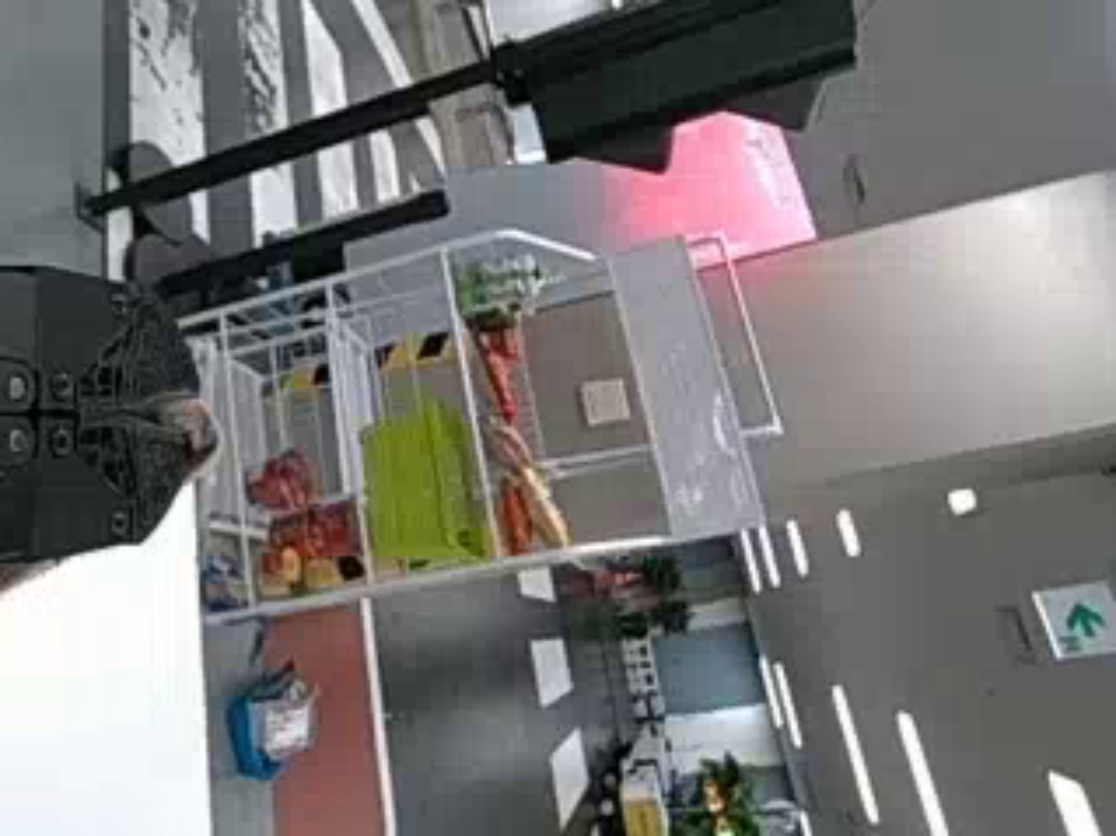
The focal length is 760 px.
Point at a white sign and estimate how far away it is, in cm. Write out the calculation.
Position in the image: (1079, 610)
Edges: (1078, 585), (1088, 654)
Size in pixels = √((1088 - 1078)² + (654 - 585)²) = 70 px
Real size ≈ 22.4 cm
Distance from the camera = focal length × real size / size in pixels = 760 × 22.4 / 70 = 243.2 cm
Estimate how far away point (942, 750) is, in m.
4.82
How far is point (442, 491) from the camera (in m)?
1.58
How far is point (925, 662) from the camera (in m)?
4.78
